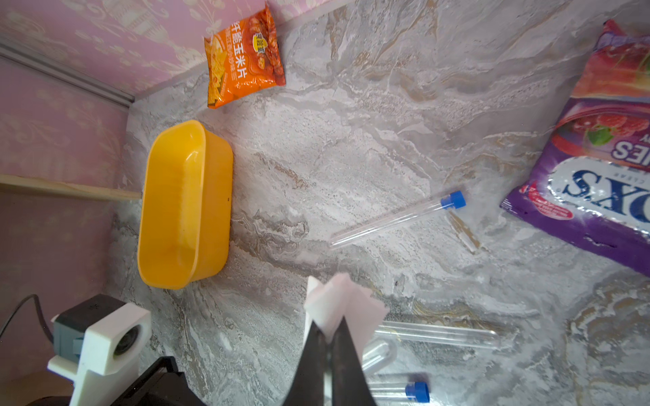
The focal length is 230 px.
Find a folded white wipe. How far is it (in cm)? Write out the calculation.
Pixel: (343, 306)
Opposite edges: (325, 336), (355, 283)
Size in pixels = √((355 − 325)² + (336 − 283)²) = 61 px
Real size ≈ 2.4 cm
Distance from the camera = focal length × real size ÷ size in pixels = 230 × 2.4 ÷ 61 = 9.0 cm
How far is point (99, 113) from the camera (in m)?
0.618
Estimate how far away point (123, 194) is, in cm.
50.7
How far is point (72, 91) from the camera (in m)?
0.574
